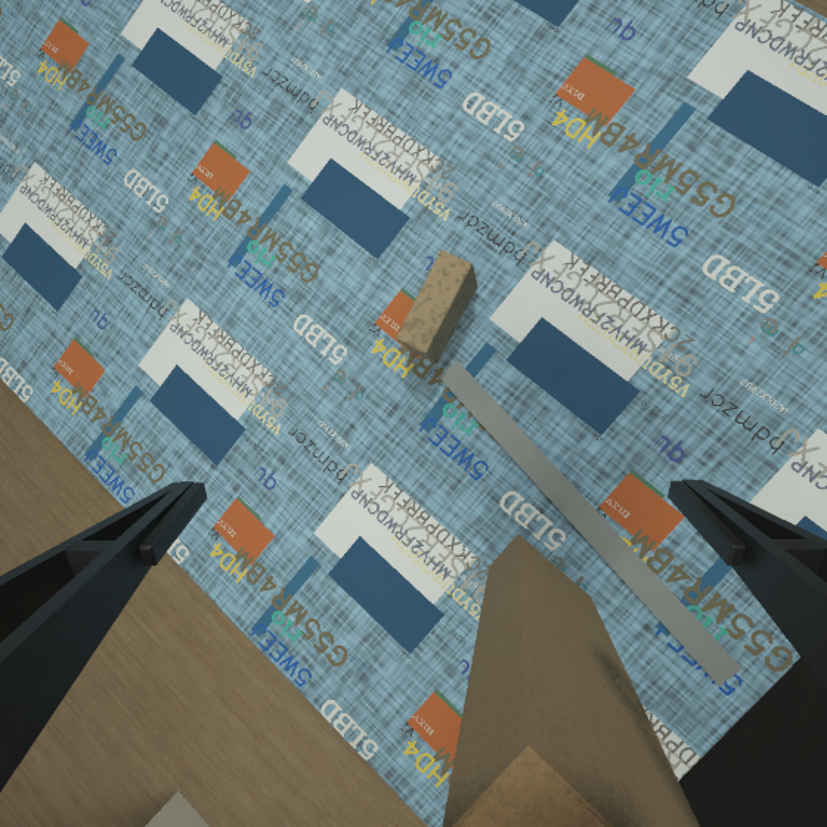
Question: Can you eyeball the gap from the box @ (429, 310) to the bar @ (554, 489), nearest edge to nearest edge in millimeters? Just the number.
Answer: 7

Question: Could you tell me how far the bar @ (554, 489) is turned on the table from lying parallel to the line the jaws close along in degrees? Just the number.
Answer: 49

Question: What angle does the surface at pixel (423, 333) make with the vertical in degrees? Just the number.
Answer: 90

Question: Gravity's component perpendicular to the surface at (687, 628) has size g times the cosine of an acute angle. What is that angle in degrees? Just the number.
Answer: 0

